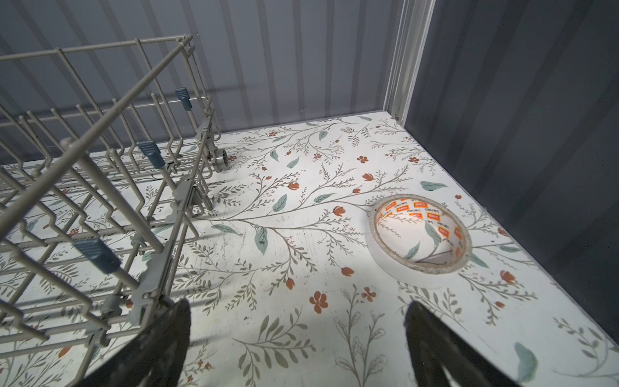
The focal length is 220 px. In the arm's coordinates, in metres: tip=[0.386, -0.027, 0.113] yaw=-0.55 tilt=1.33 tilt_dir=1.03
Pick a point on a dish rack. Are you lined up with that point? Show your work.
Dish rack: pixel (100, 131)
Spot straight below the gripper: (303, 374)
Offset right in the image ≈ -0.088 m
Offset up in the image ≈ 0.056 m
Image right, in the arm's axes = (cos(yaw), sin(yaw)) = (cos(-0.55), sin(-0.55)) = (0.853, -0.523)
Image up, in the arm's axes = (-sin(yaw), cos(yaw)) = (0.523, 0.853)
Move = offset right * image right + offset up * image up = -0.088 * (0.853, -0.523) + 0.056 * (0.523, 0.853) = (-0.046, 0.094) m
New position = tip + move = (0.386, -0.027) + (-0.046, 0.094) = (0.340, 0.067) m
Length of the move = sqrt((-0.046)^2 + 0.094^2) = 0.105 m
Lined up (within 0.02 m)? 0.105 >= 0.02, so no
